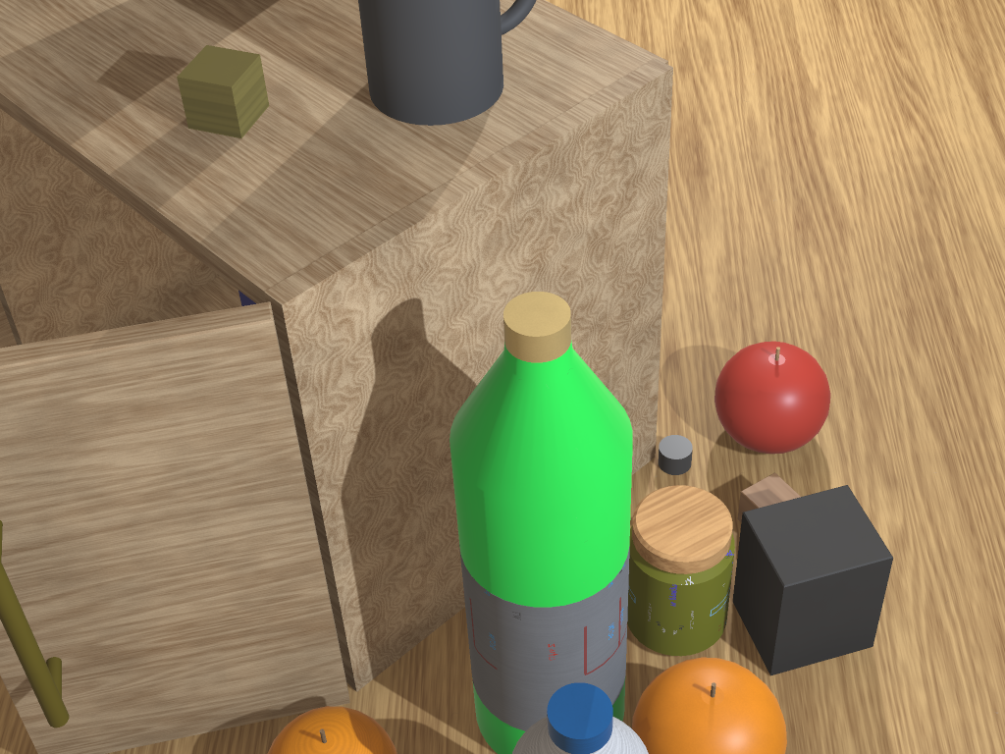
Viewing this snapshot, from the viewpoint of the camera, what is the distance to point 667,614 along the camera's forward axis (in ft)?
2.817

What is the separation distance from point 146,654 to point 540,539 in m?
0.249

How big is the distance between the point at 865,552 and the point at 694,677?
127 millimetres

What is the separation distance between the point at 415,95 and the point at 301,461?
0.639ft

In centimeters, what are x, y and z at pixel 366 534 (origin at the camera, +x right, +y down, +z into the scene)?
(-7.4, 8.6, 80.8)

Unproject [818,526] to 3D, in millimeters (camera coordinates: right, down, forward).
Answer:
(181, 86, 848)

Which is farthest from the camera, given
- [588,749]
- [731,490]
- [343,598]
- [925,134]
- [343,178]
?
[925,134]

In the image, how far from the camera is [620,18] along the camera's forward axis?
4.649 feet

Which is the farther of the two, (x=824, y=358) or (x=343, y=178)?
(x=824, y=358)

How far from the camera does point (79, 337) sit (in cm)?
65.9

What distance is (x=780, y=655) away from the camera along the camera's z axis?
867 millimetres

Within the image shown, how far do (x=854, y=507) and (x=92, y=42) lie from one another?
20.12 inches

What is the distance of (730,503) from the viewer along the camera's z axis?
0.978m

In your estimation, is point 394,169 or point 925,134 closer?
point 394,169

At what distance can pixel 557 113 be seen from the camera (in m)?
0.768

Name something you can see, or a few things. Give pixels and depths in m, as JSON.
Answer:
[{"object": "bottle", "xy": [542, 523], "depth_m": 0.687}, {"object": "box", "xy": [810, 578], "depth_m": 0.822}]

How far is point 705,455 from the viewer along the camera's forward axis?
100.9 centimetres

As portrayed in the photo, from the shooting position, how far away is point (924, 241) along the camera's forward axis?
3.812 ft
